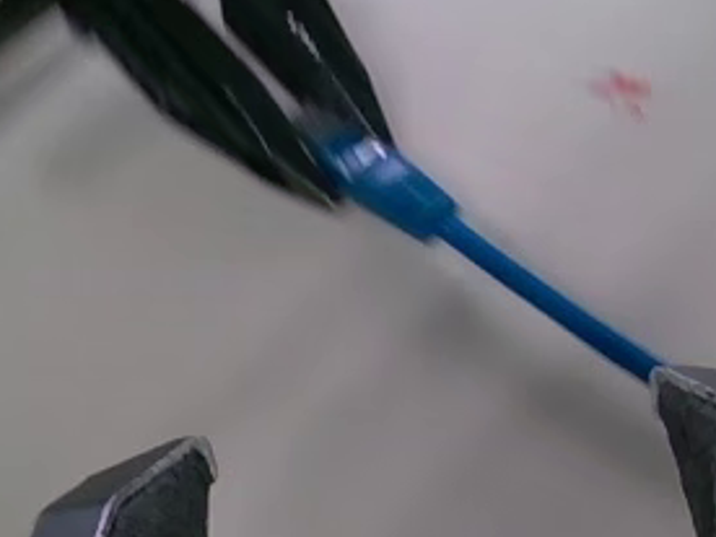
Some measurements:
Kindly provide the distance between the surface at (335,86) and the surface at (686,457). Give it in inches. 4.9 inches
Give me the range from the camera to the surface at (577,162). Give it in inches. 8.0 inches
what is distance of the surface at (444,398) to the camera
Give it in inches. 7.1 inches
